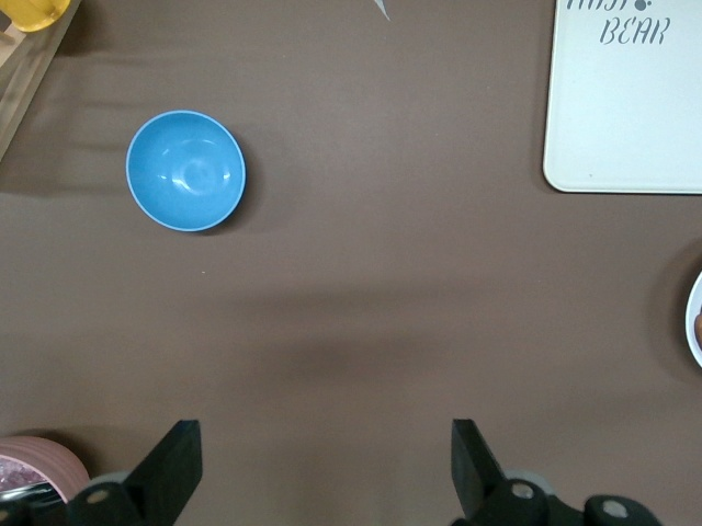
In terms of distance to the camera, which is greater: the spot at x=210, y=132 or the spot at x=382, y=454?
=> The spot at x=382, y=454.
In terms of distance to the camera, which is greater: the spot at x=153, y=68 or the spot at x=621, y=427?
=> The spot at x=621, y=427.
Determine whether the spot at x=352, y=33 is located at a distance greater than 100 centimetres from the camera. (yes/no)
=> No.
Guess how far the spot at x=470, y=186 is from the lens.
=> 53.8 centimetres.
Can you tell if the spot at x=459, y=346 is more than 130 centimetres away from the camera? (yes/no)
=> No.
